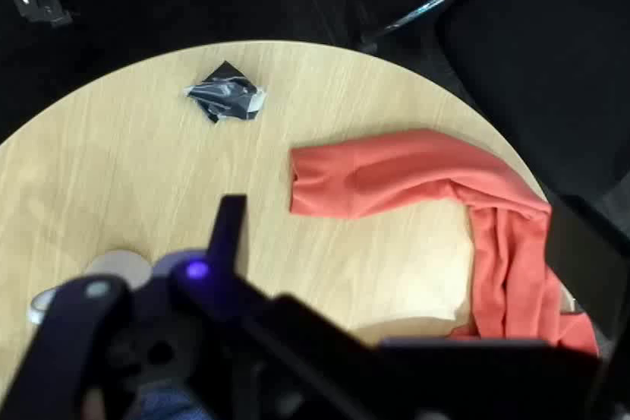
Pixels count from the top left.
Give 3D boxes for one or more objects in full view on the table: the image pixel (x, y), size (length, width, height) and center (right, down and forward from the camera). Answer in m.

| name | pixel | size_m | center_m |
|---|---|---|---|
| black plastic wrapper | [226, 93] | [0.077, 0.067, 0.017] | [-0.104, -0.136, 0.655] |

